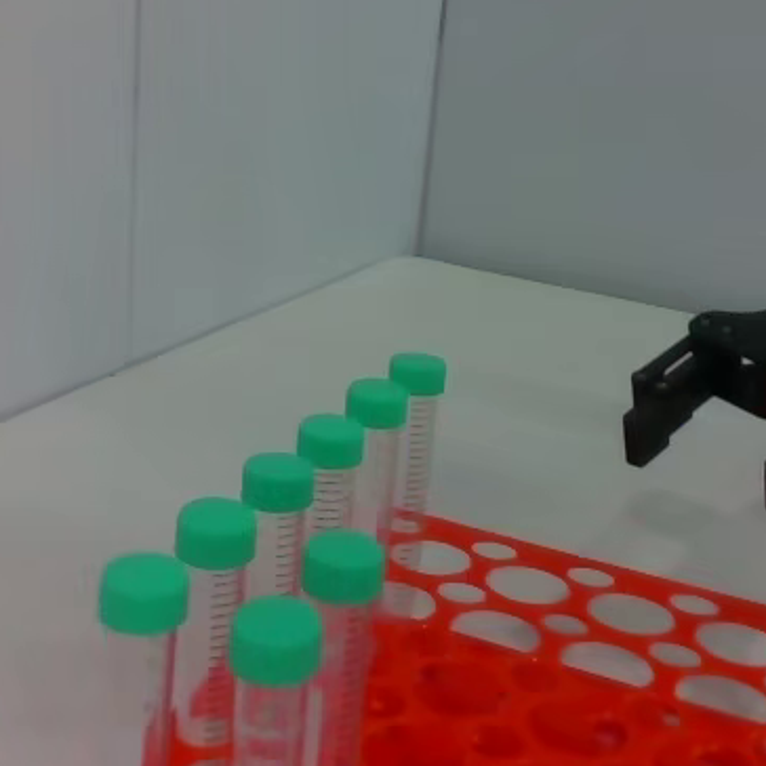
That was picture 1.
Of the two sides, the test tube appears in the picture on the left.
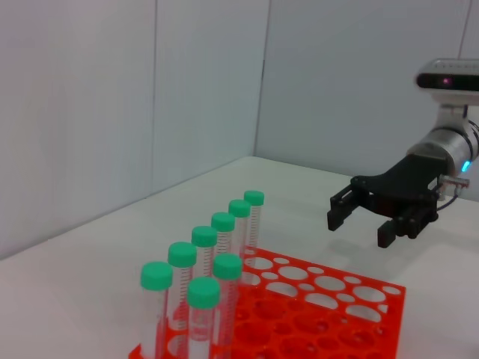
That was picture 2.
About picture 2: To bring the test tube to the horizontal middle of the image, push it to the right.
